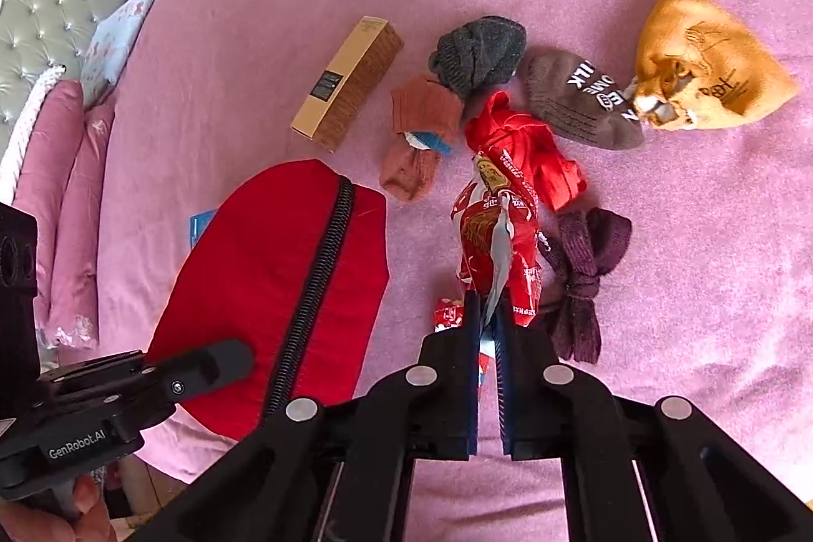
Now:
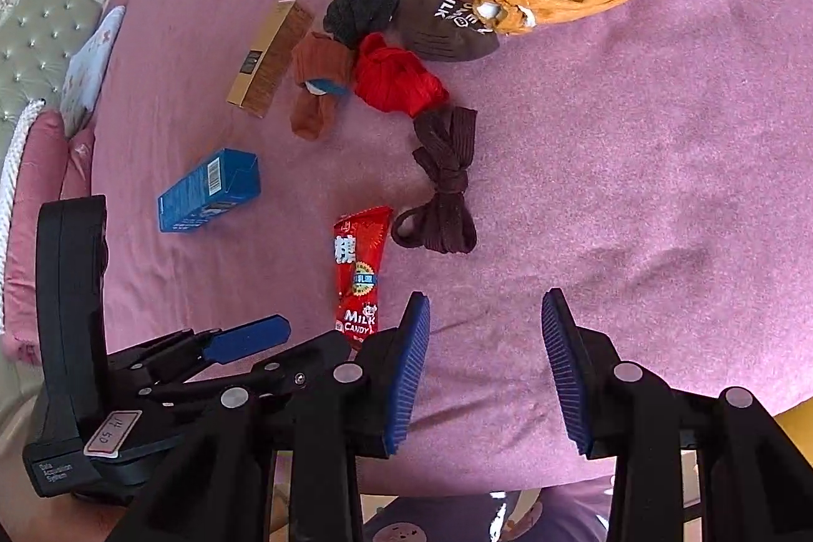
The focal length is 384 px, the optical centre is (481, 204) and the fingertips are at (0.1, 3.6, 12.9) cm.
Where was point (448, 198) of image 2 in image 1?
[582, 305]
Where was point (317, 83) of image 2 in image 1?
[423, 136]
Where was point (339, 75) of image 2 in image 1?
[447, 131]
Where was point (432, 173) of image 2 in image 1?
[561, 273]
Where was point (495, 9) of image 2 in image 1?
[656, 102]
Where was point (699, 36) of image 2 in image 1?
out of view
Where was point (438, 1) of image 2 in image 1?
[573, 66]
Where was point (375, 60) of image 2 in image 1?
[508, 129]
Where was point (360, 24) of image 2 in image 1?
[480, 75]
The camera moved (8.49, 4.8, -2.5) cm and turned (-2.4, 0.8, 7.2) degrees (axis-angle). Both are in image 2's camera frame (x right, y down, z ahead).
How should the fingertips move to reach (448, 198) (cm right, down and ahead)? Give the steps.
Match in image 1: (582, 305)
Lens distortion: small
Without the rotation = (582, 305) rotated by (2.4, -0.8, -7.2) degrees = (586, 275)
Disparity in x = 586 − 448 = 138 px
Pixels from centre = 586 − 481 = 105 px
Depth = (focal length × move right − pixels from centre × move ahead) ÷ disparity = (384 × 8.49 − 105 × (-2.5)) ÷ 138 = (3260.16 − (-262.5)) ÷ 138 = 3522.66 ÷ 138 = 25.5 cm
Right of the camera = (x − centre x) × depth ÷ focal length = (448 − 481) × 25.5 ÷ 384 = -2.2 cm
Down from the camera = (y − centre y) × depth ÷ focal length = (198 − 204) × 25.5 ÷ 384 = -0.4 cm
From the fingertips = (right, down, depth) − fingertips = (-2.2, -0.4, 25.5) − (0.1, 3.6, 12.9) = (-2.3, -4.0, 12.6) cm
Between the fingers? no
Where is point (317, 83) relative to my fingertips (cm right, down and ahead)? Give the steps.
Match in image 1: (423, 136)
Lens distortion: too large to triangulate
Estimated depth ≈ 28.9 cm
Right of the camera ≈ -13.7 cm
Down from the camera ≈ -10.1 cm
From the fingertips = (right, down, depth) − fingertips = (-13.7, -10.1, 28.9) − (0.1, 3.6, 12.9) = (-13.8, -13.7, 16.0) cm
Between the fingers? no
